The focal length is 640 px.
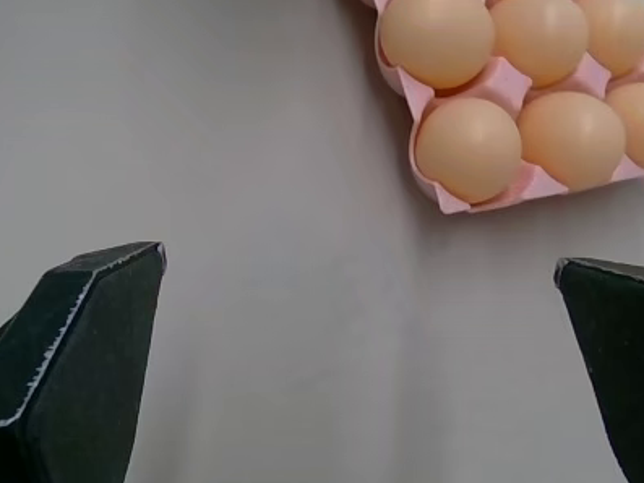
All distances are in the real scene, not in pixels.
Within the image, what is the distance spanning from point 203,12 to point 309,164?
7.7cm

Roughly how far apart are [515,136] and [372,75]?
71 mm

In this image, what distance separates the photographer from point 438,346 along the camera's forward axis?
0.230 m

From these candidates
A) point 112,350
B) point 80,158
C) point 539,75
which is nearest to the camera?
point 112,350

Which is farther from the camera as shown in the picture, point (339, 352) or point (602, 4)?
point (602, 4)

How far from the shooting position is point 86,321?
0.069 m

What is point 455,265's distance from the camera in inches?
9.75

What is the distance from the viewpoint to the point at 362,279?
0.231 m

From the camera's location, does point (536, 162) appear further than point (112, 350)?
Yes

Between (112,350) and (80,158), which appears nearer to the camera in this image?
(112,350)

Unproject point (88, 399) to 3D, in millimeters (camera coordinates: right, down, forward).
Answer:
(-26, 17, 70)

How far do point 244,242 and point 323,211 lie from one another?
34 mm

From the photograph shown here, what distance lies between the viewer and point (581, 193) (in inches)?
11.24

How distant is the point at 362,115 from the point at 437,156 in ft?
0.147

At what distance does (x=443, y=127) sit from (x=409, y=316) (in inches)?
2.74

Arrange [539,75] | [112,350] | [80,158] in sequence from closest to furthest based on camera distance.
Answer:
[112,350]
[80,158]
[539,75]

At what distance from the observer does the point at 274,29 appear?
26.4 centimetres

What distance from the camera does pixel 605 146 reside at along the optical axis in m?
0.246

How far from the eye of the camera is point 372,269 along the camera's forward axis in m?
0.234

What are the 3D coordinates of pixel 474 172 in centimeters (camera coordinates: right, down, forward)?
(5.5, -2.5, 22.8)

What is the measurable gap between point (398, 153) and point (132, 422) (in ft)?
0.633

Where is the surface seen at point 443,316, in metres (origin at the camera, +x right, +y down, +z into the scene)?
(0.045, 0.028, 0.236)

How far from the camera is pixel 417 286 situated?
9.36 inches
